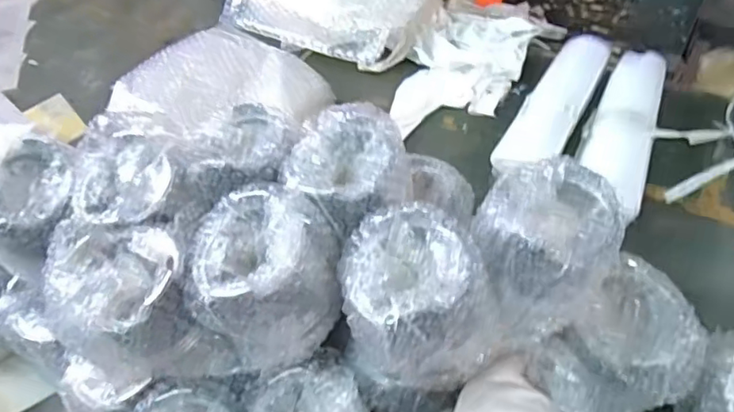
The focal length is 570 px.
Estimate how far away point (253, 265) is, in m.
0.441
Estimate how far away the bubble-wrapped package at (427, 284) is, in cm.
45.8
